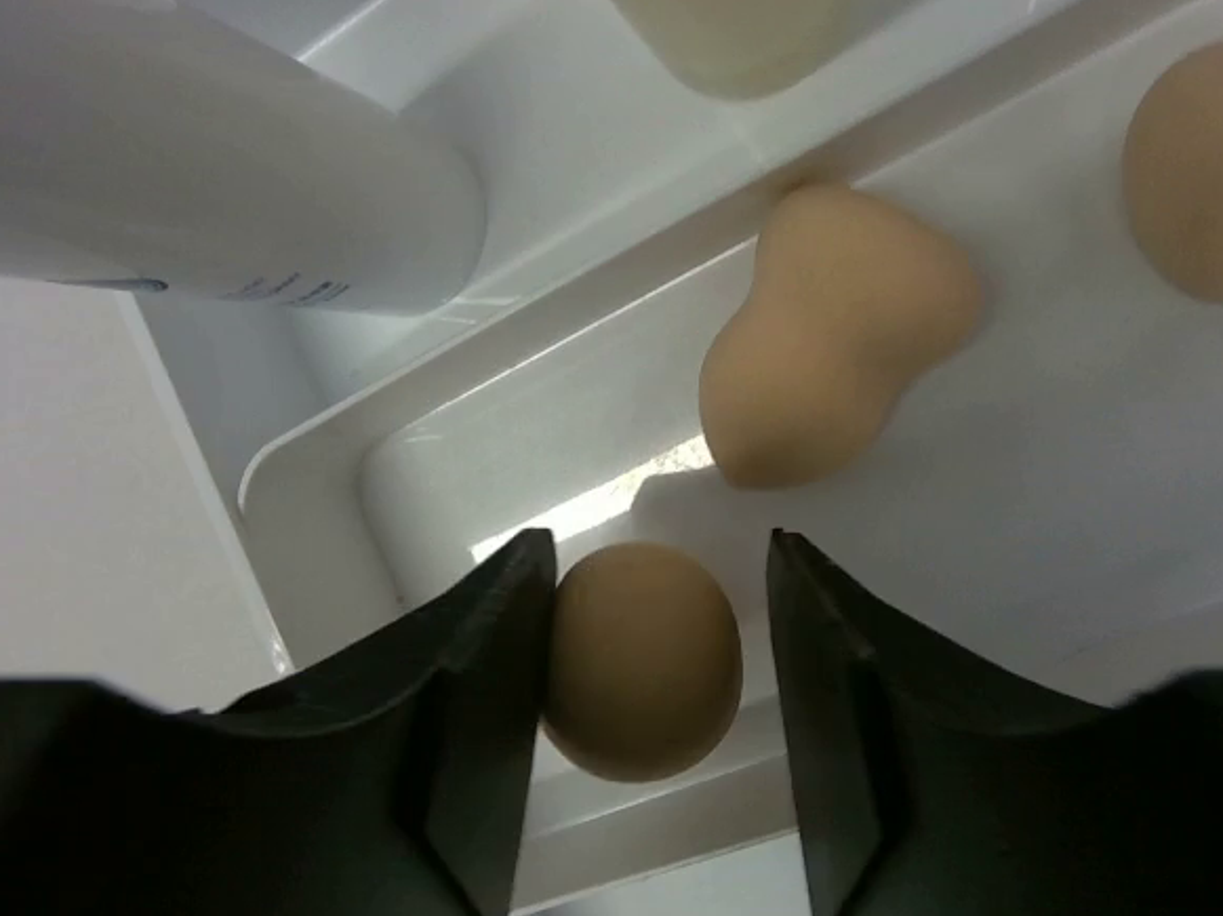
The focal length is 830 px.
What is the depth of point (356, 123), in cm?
14.0
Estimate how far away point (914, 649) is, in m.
0.09
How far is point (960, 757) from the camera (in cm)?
5.3
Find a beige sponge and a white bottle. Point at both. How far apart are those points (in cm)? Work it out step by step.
Beige sponge: at (638, 660), depth ≈ 12.5 cm
White bottle: at (226, 165), depth ≈ 11.3 cm
Offset in the image plane ≈ 9.1 cm
Depth offset = 12.5 - 11.3 = 1.2 cm
Straight-line distance = sqrt(offset in the image plane^2 + depth offset^2) = sqrt(9.1^2 + 1.2^2) = 9.2 cm
